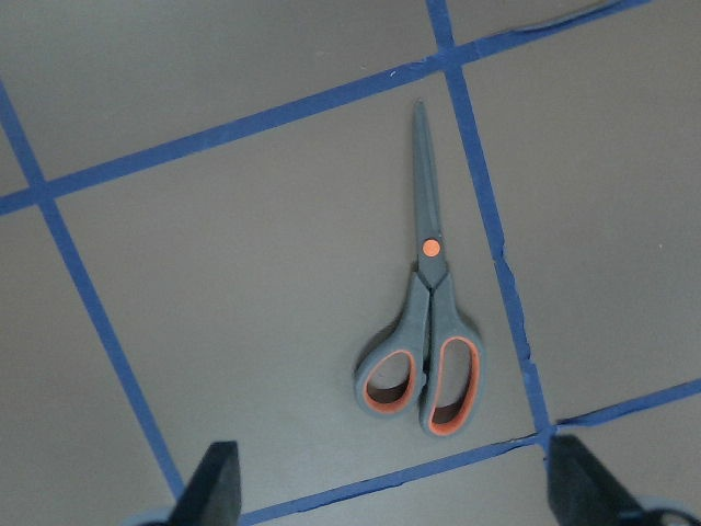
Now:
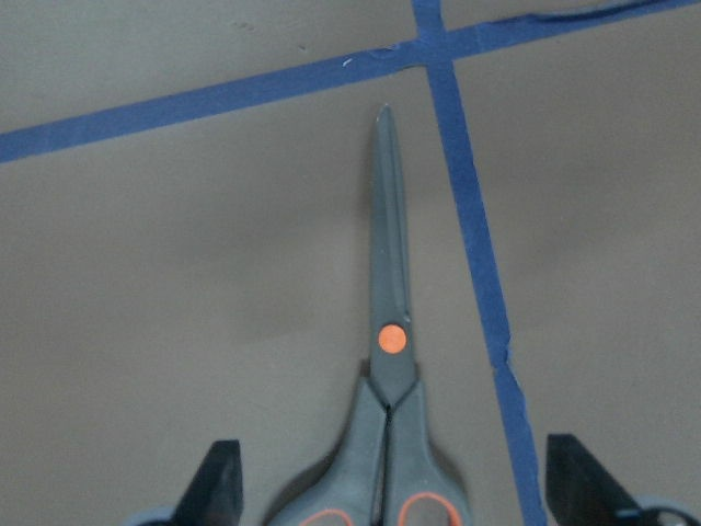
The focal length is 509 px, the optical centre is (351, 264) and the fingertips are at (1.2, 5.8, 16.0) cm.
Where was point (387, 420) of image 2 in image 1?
[430, 296]
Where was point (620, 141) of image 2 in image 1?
[572, 110]
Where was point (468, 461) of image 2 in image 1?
[480, 317]
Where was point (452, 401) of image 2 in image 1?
[470, 282]
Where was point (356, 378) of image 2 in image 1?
[409, 273]
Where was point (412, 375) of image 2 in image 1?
[444, 268]
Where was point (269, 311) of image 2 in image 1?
[351, 237]
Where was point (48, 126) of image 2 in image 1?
[205, 132]
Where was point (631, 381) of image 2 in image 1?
[582, 263]
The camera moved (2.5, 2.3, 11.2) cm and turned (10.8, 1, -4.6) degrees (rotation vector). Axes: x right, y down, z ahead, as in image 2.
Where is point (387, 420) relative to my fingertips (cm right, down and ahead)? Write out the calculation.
Same point in image 1: (430, 296)
Lens distortion: small
Corrected for the turn = (430, 296) rotated by (-10.8, -1, 4.6) degrees = (416, 401)
Parallax in x = 416 - 387 = 29 px
Pixels from centre = 416 - 351 = 65 px
Depth = (focal length * move right - pixels from centre * move ahead) / parallax = (509 * 2.5 - 65 * 11.2) / 29 = (1272.5 - 728) / 29 = 544.5 / 29 = 18.8 cm
Right of the camera = (x - centre x) * depth / focal length = (387 - 351) * 18.8 / 509 = 1.3 cm
Down from the camera = (y - centre y) * depth / focal length = (420 - 264) * 18.8 / 509 = 5.8 cm
From the fingertips = (right, down, depth) - fingertips = (1.3, 5.8, 18.8) - (1.2, 5.8, 16.0) = (0.1, 0.0, 2.8) cm
Between the fingers? no
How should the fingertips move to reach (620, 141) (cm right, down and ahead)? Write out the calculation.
Same point in image 1: (572, 110)
Lens distortion: small
Corrected for the turn = (572, 110) rotated by (-10.8, -1, 4.6) degrees = (562, 228)
Parallax in y = 228 - 141 = 87 px
Pixels from centre = 228 - 264 = -36 px
Depth = (focal length * move down - pixels from centre * move ahead) / parallax = (509 * 2.3 - (-36) * 11.2) / 87 = (1170.7 - (-403.2)) / 87 = 1573.9 / 87 = 18.1 cm
Right of the camera = (x - centre x) * depth / focal length = (620 - 351) * 18.1 / 509 = 9.6 cm
Down from the camera = (y - centre y) * depth / focal length = (141 - 264) * 18.1 / 509 = -4.4 cm
From the fingertips = (right, down, depth) - fingertips = (9.6, -4.4, 18.1) - (1.2, 5.8, 16.0) = (8.4, -10.2, 2.1) cm
Between the fingers? no
